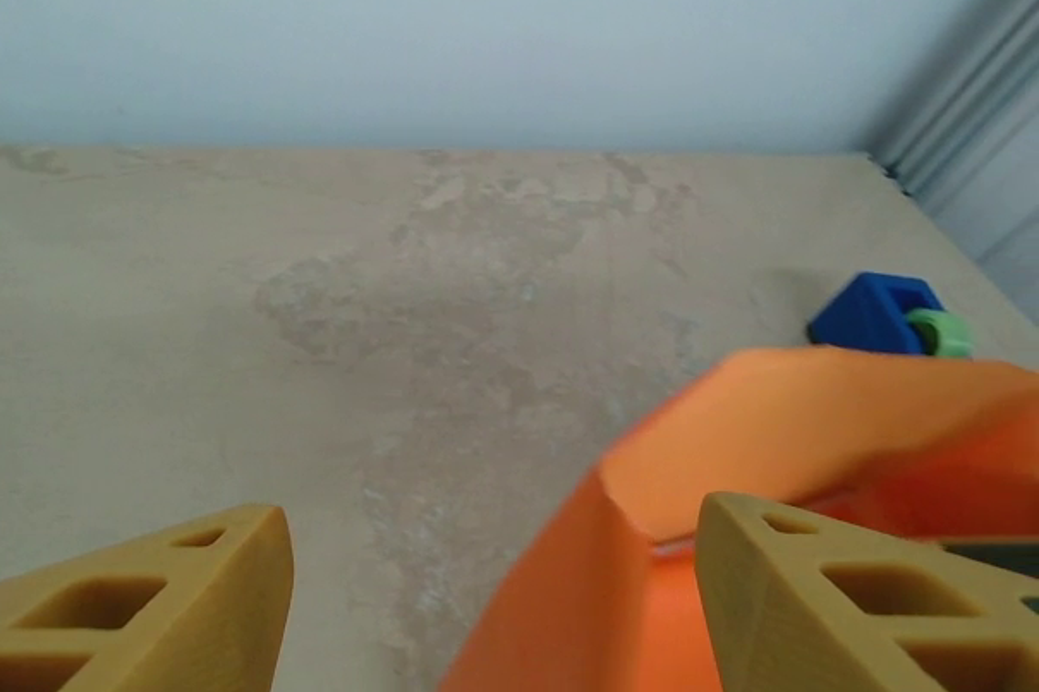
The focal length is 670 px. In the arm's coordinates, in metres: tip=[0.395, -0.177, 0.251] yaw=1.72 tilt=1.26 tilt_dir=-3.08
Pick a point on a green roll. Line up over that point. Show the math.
Green roll: at (941, 330)
Going straight down, the gripper lands: below the picture
Gap right in the picture: about 0.342 m
Gap up in the picture: about 0.241 m
Picture right, in the arm's axes = (cos(yaw), sin(yaw)) = (cos(1.72), sin(1.72)) = (-0.149, 0.989)
Picture up, in the arm's axes = (-sin(yaw), cos(yaw)) = (-0.989, -0.149)
Move = gap right * picture right + gap up * picture up = 0.342 * (-0.149, 0.989) + 0.241 * (-0.989, -0.149) = (-0.289, 0.302) m
Target = tip + move = (0.395, -0.177) + (-0.289, 0.302) = (0.106, 0.125) m
Distance to move = sqrt((-0.289)^2 + 0.302^2) = 0.418 m
Lined up to begin with (within 0.02 m)? 0.418 >= 0.02, so no
